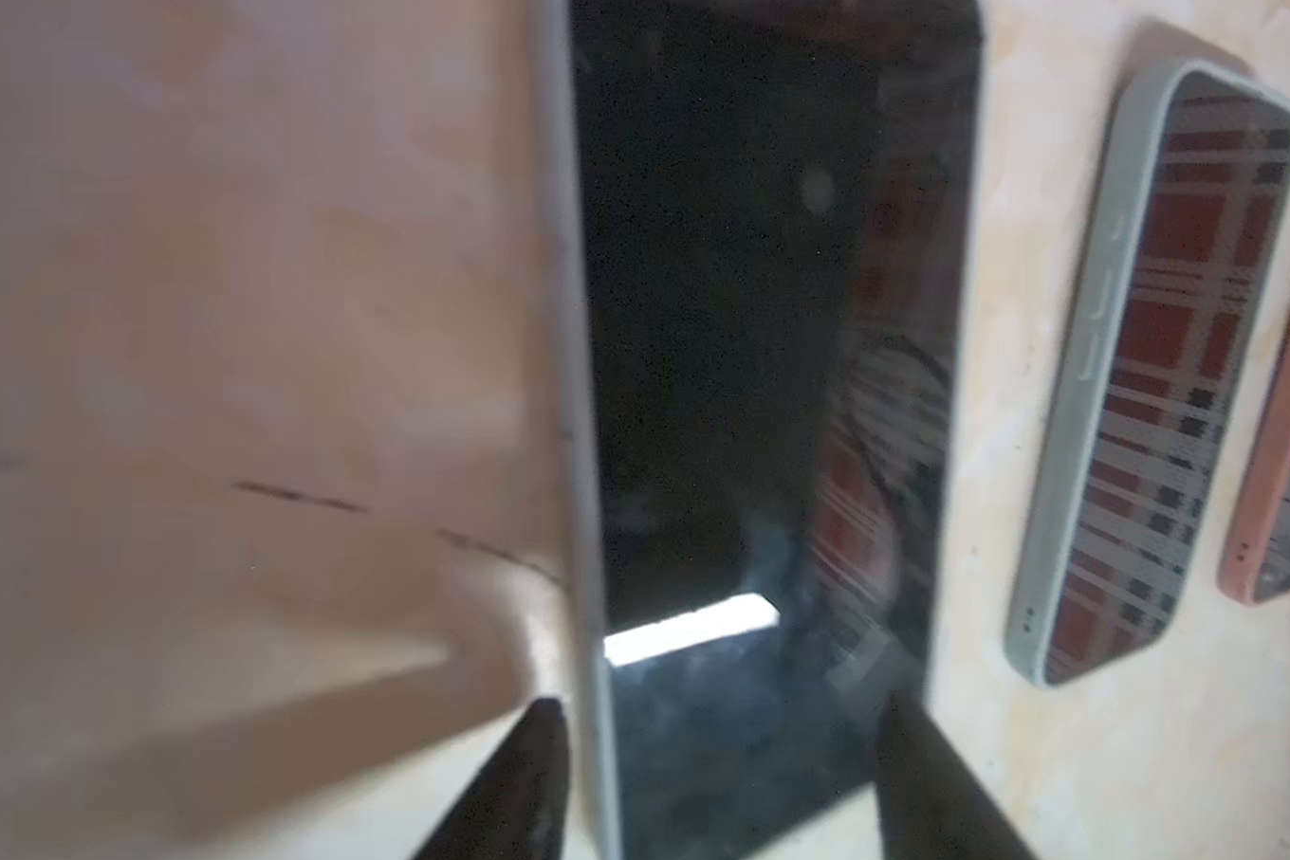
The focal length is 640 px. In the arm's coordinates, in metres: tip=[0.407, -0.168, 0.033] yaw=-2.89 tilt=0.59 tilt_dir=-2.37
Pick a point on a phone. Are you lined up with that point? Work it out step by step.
Phone: pixel (768, 40)
Going straight down, the gripper lands at: (665, 675)
Gap right in the picture ≈ 0.014 m
Gap up in the picture ≈ 0.094 m
Picture right, in the arm's axes = (cos(yaw), sin(yaw)) = (cos(-2.89), sin(-2.89)) = (-0.969, -0.249)
Picture up, in the arm's axes = (-sin(yaw), cos(yaw)) = (0.249, -0.969)
Move = gap right × picture right + gap up × picture up = 0.014 × (-0.969, -0.249) + 0.094 × (0.249, -0.969) = (0.010, -0.095) m
Target = tip + move = (0.407, -0.168) + (0.010, -0.095) = (0.417, -0.263) m
Distance to move = √(0.010² + (-0.095)²) = 0.096 m
Lined up (within 0.02 m)? 0.096 ≥ 0.02, so no
